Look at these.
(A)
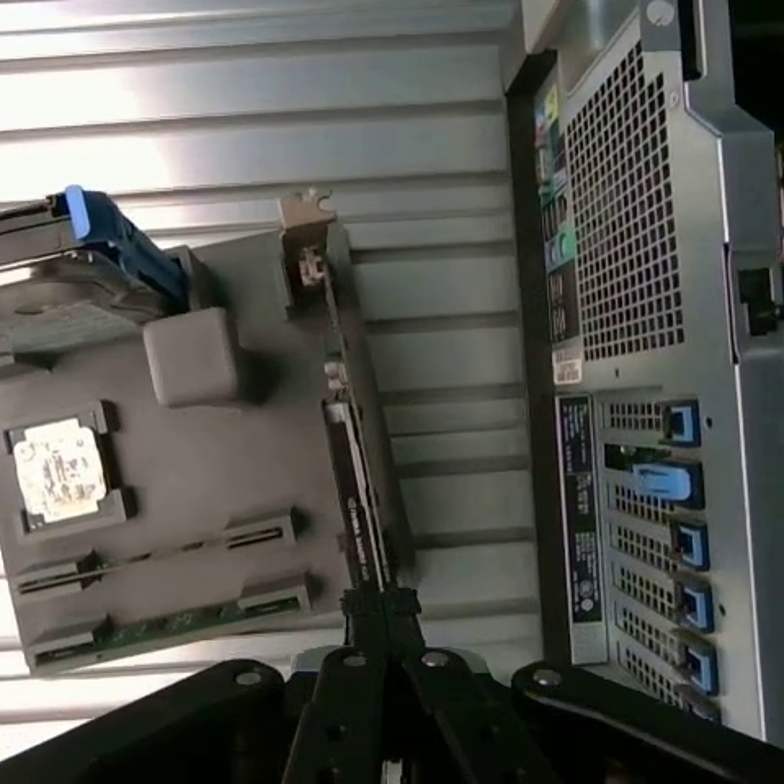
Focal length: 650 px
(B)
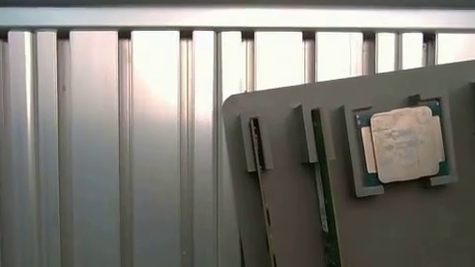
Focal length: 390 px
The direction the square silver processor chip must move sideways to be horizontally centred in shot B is left.
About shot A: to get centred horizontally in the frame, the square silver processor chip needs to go right.
